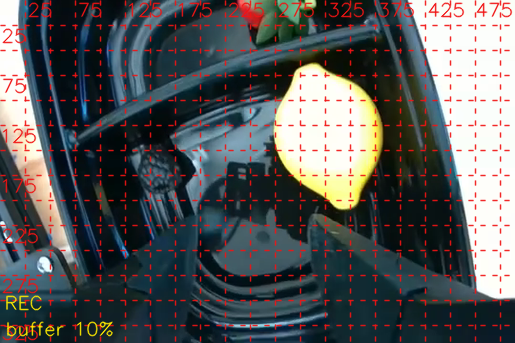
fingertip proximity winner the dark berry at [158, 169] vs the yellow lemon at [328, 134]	the yellow lemon
